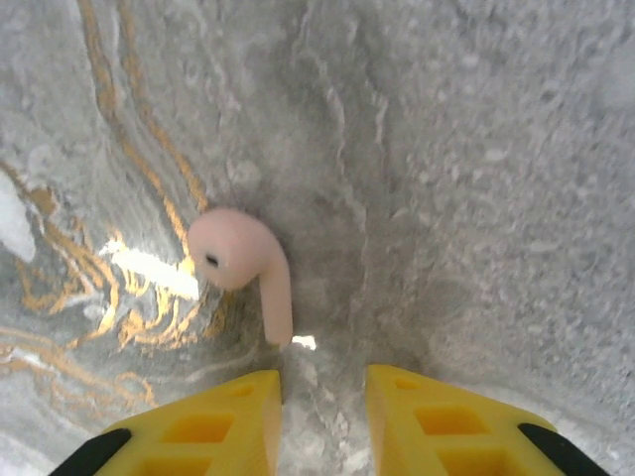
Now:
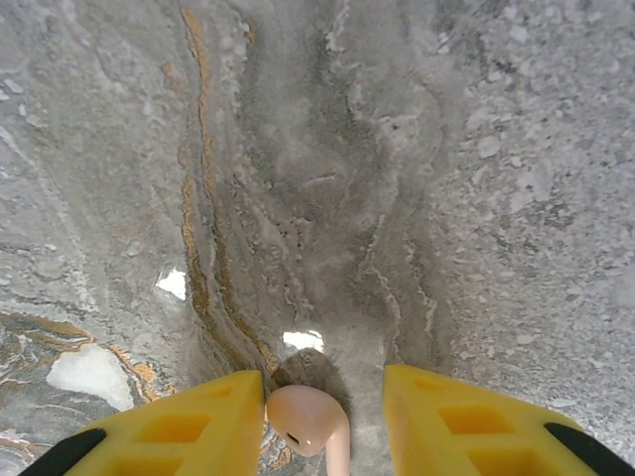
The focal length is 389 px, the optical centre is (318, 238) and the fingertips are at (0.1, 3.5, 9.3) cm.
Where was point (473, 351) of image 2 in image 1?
[434, 172]
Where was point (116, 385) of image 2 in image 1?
[13, 220]
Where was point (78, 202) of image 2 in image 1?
out of view
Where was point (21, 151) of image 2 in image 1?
out of view
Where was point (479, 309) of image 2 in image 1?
[439, 111]
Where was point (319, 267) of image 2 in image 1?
[245, 48]
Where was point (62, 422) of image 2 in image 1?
out of view
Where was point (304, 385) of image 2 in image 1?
[232, 210]
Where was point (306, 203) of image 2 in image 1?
out of view
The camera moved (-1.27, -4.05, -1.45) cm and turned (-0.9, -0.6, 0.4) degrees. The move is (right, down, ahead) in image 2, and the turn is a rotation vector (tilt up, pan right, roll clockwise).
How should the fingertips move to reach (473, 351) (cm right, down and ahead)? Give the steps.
Same point in image 1: (434, 172)
Lens distortion: small
Corrected for the turn = (434, 172) rotated by (0.9, 0.6, -0.4) degrees = (438, 165)
Shift in y = 165 - 351 = -186 px
Pixels from centre = 165 - 238 = -73 px
Depth = (focal length * move down - pixels from centre * move ahead) / shift = (389 * (-4.05) - (-73) * (-1.45)) / (-186) = (-1575.45 - 105.85) / (-186) = -1681.3 / (-186) = 9.0 cm
Right of the camera = (x - centre x) * depth / focal length = (473 - 318) * 9.0 / 389 = 3.6 cm
Down from the camera = (y - centre y) * depth / focal length = (351 - 238) * 9.0 / 389 = 2.6 cm
From the fingertips = (right, down, depth) - fingertips = (3.6, 2.6, 9.0) - (0.1, 3.5, 9.3) = (3.5, -0.9, -0.3) cm
Is that point where the fingertips would close? maybe
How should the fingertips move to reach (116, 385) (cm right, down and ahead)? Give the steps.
Same point in image 1: (13, 220)
Lens distortion: small
Corrected for the turn = (13, 220) rotated by (0.9, 0.6, -0.4) degrees = (19, 216)
Shift in y = 216 - 385 = -169 px
Pixels from centre = 216 - 238 = -22 px
Depth = (focal length * move down - pixels from centre * move ahead) / shift = (389 * (-4.05) - (-22) * (-1.45)) / (-169) = (-1575.45 - 31.9) / (-169) = -1607.35 / (-169) = 9.5 cm
Right of the camera = (x - centre x) * depth / focal length = (116 - 318) * 9.5 / 389 = -4.9 cm
Down from the camera = (y - centre y) * depth / focal length = (385 - 238) * 9.5 / 389 = 3.6 cm
From the fingertips = (right, down, depth) - fingertips = (-4.9, 3.6, 9.5) - (0.1, 3.5, 9.3) = (-5.0, 0.1, 0.2) cm
Is that point where the fingertips would close? no
